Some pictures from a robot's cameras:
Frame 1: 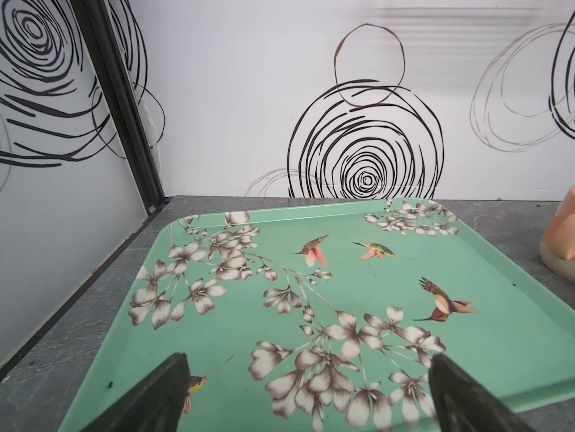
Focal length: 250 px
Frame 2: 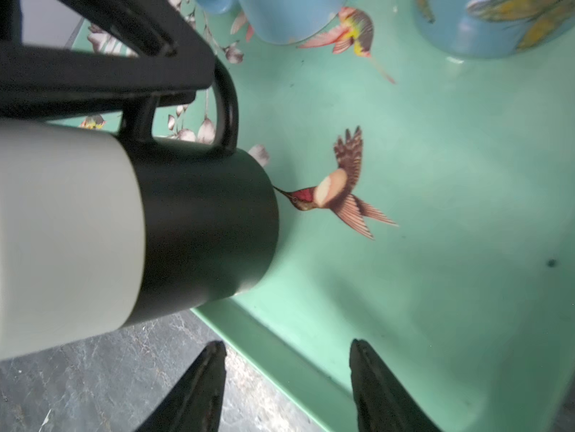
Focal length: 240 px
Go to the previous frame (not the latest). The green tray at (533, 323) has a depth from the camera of 23cm.
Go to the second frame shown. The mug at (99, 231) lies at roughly 7cm from the camera.
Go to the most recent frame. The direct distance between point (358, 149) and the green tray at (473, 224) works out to 7cm.
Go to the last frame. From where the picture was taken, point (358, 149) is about 15cm away.
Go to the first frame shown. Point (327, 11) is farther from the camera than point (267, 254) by 6cm.
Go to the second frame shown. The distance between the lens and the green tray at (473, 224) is 12cm.
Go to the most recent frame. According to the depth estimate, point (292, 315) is 14cm from the camera.
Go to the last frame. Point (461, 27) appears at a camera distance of 12cm.
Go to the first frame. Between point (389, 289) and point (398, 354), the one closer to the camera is point (398, 354).
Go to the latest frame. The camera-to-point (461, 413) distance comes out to 11cm.
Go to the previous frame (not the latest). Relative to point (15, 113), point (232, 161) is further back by 20cm.
